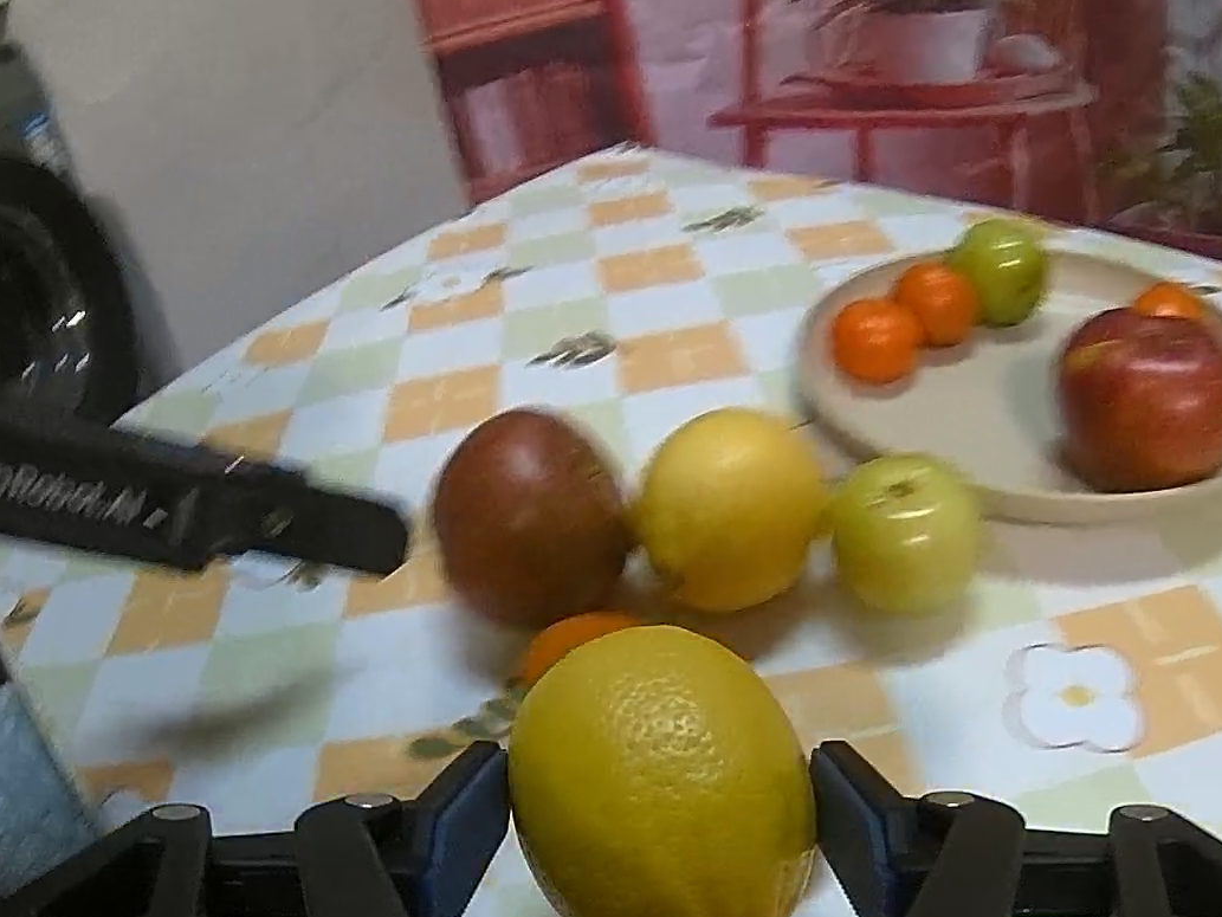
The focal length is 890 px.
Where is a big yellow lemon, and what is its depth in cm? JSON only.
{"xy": [660, 790], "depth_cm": 11.8}
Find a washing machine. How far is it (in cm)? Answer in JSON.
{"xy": [10, 294], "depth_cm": 100.1}
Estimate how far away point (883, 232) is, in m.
0.48
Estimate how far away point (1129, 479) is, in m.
0.25
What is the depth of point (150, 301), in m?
1.24
